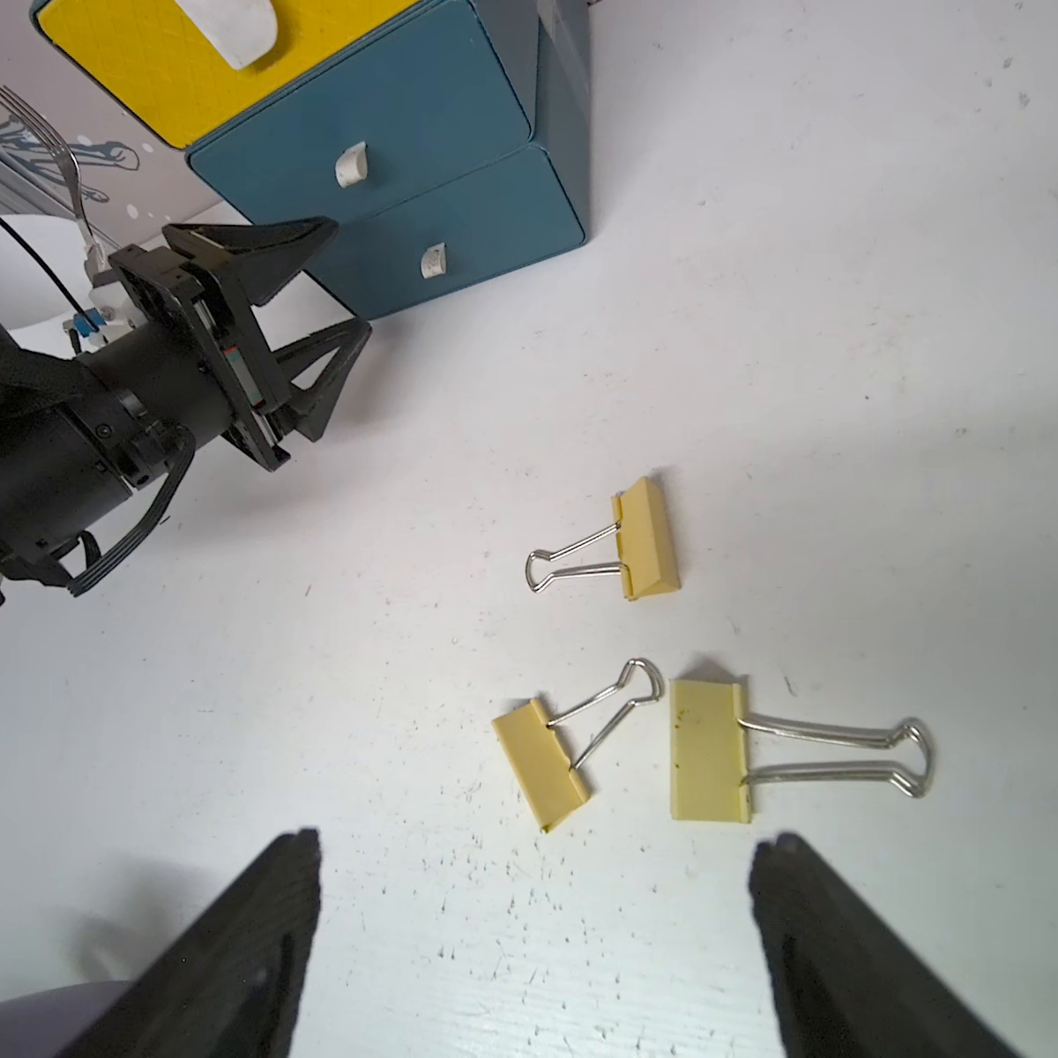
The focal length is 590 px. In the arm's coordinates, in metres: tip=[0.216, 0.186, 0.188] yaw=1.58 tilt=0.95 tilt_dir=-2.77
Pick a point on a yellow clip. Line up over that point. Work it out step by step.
Yellow clip: at (643, 563)
Spot straight below the gripper: (723, 825)
Offset right in the picture ≈ -0.025 m
Offset up in the picture ≈ 0.104 m
Picture right, in the arm's axes = (cos(yaw), sin(yaw)) = (cos(1.58), sin(1.58)) = (-0.009, 1.000)
Picture up, in the arm's axes = (-sin(yaw), cos(yaw)) = (-1.000, -0.009)
Move = offset right × picture right + offset up × picture up = -0.025 × (-0.009, 1.000) + 0.104 × (-1.000, -0.009) = (-0.104, -0.026) m
Goal = tip + move = (0.216, 0.186) + (-0.104, -0.026) = (0.112, 0.160) m
Distance to move = √((-0.104)² + (-0.026)²) = 0.107 m
Lined up before the move (within 0.02 m)? 0.107 ≥ 0.02, so no
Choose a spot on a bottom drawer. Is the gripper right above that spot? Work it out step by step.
Bottom drawer: at (502, 218)
Spot straight below the gripper: (723, 825)
Offset right in the picture ≈ -0.088 m
Offset up in the picture ≈ 0.308 m
Picture right, in the arm's axes = (cos(yaw), sin(yaw)) = (cos(1.58), sin(1.58)) = (-0.009, 1.000)
Picture up, in the arm's axes = (-sin(yaw), cos(yaw)) = (-1.000, -0.009)
Move = offset right × picture right + offset up × picture up = -0.088 × (-0.009, 1.000) + 0.308 × (-1.000, -0.009) = (-0.307, -0.091) m
Goal = tip + move = (0.216, 0.186) + (-0.307, -0.091) = (-0.091, 0.095) m
Distance to move = √((-0.307)² + (-0.091)²) = 0.320 m
Lined up (within 0.02 m)? 0.320 ≥ 0.02, so no
